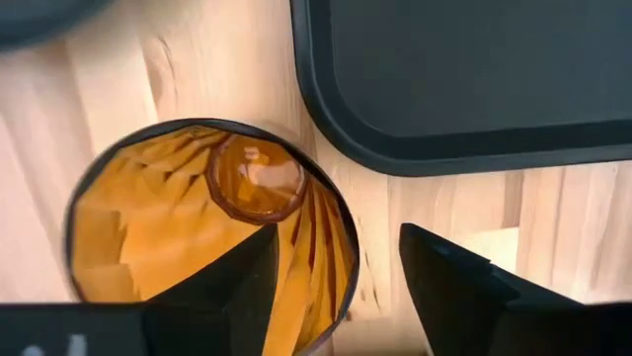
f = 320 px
The cup near (197, 218) — depth? Answer in inches. Answer in JSON. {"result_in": 8.0}
What's the z-distance of the spot at pixel (270, 182) from the camera? Answer in inches. Answer in JSON. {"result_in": 7.8}
What depth does the camera see the spot at pixel (583, 201) at? Answer in inches. Answer in JSON. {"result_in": 8.5}
which one closer to camera, the spot at pixel (56, 98) or the spot at pixel (605, 269)? Answer in JSON. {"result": "spot at pixel (56, 98)"}
What's the depth of the spot at pixel (327, 215) in this frame? Answer in inches. Answer in JSON. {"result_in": 8.1}
So how far away from us is the spot at pixel (527, 44) in this picture? Answer in inches. Answer in JSON. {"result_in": 7.3}
Can you tell how far the spot at pixel (469, 46) is from the camera? Answer in inches. Answer in JSON. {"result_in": 7.3}
Estimate the distance that separates the spot at pixel (327, 215) and the cup near (197, 218). Answer in inches. Answer in JSON. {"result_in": 3.2}
